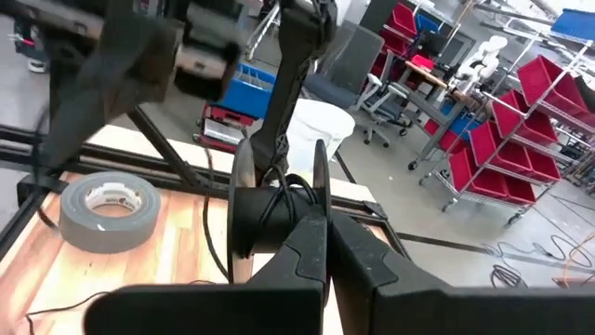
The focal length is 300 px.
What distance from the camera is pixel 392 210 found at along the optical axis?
2.612 meters

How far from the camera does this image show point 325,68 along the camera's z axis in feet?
10.204

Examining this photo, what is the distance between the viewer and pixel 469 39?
190.25 inches

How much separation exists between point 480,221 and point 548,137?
1031 millimetres

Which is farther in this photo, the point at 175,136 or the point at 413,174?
the point at 413,174

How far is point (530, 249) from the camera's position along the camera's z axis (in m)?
3.129

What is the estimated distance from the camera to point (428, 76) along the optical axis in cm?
368.9

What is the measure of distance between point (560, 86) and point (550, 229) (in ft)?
7.639

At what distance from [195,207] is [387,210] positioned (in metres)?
2.219

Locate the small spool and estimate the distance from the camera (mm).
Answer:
(278, 209), 121 mm

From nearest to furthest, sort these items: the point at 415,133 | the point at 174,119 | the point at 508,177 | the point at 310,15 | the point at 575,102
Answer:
the point at 310,15
the point at 174,119
the point at 575,102
the point at 508,177
the point at 415,133

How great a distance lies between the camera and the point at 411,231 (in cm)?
245.6

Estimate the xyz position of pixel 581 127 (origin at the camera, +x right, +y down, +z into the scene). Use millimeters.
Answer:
(2613, -389, 2751)

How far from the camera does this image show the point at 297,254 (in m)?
0.070

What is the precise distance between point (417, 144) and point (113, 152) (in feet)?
14.370

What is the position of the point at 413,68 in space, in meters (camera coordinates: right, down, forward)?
(1.452, -1.278, 3.799)

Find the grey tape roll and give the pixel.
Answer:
(110, 213)

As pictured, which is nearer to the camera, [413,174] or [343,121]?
[343,121]

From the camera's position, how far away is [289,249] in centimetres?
7.2
